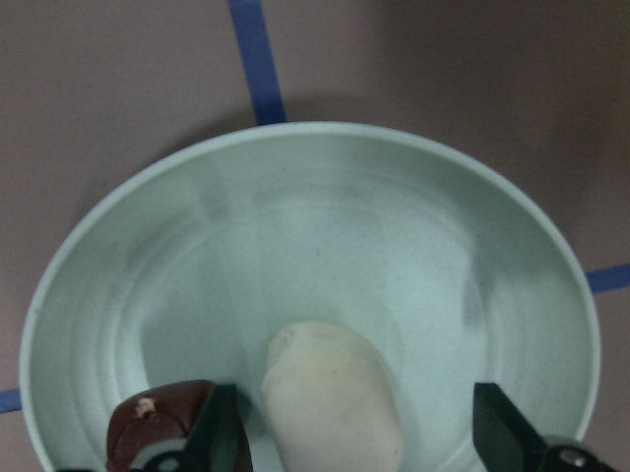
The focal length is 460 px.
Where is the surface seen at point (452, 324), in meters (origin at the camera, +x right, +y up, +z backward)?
(0.051, -0.034, -0.174)

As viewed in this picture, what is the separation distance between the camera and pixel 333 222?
0.159 metres

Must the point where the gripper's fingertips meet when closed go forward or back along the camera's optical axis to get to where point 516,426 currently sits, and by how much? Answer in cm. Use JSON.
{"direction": "back", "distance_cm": 4.0}

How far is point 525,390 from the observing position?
177 mm

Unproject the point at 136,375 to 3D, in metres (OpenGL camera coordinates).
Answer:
(-0.070, -0.054, -0.174)

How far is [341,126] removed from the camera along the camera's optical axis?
126mm

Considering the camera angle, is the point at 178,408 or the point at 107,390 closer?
the point at 178,408

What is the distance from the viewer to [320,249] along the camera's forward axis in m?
0.162

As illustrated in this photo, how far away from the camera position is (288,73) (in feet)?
0.473

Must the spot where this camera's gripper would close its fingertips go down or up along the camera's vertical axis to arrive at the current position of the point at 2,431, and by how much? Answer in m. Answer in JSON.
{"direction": "down", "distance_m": 0.022}

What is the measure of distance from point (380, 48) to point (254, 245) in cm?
7.7

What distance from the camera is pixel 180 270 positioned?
161mm

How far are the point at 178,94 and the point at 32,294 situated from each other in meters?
0.091

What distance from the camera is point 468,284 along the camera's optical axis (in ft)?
0.550

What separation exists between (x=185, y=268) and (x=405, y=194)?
8.1cm

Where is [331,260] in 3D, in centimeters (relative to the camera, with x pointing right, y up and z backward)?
(0.4, -0.9, -16.3)

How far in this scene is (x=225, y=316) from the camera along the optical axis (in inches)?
6.64

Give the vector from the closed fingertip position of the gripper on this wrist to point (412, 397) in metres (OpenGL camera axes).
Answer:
(0.026, -0.008, -0.025)

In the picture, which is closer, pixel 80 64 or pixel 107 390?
pixel 80 64

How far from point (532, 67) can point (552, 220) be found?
0.181 feet

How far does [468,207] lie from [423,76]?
0.148ft

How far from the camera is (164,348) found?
17.2 cm

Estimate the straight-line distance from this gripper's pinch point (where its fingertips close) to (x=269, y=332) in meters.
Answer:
0.039

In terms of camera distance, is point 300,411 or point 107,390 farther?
point 107,390
